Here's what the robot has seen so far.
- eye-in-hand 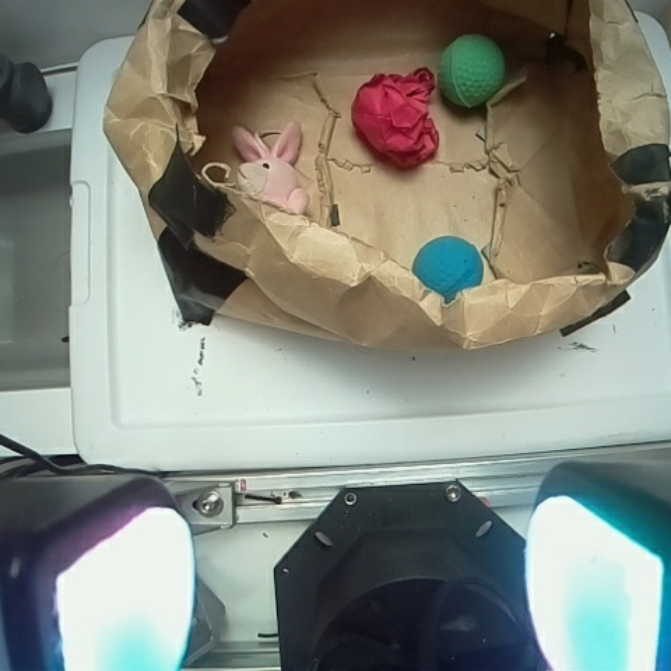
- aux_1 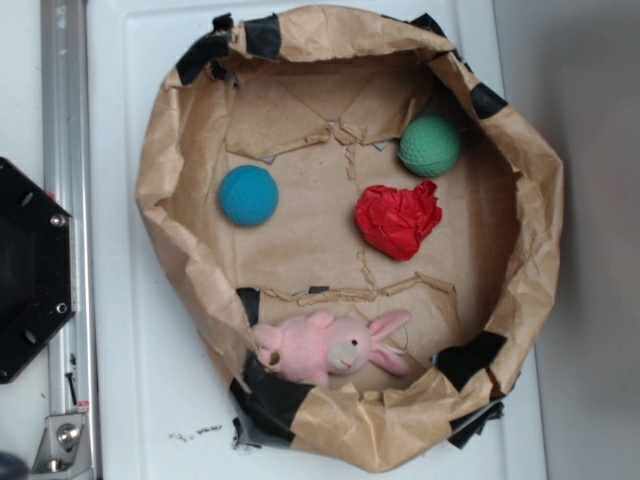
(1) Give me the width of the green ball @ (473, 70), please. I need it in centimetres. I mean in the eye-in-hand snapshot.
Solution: roughly 4.3 cm
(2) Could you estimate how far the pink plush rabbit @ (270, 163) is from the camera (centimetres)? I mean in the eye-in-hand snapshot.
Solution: roughly 27.2 cm
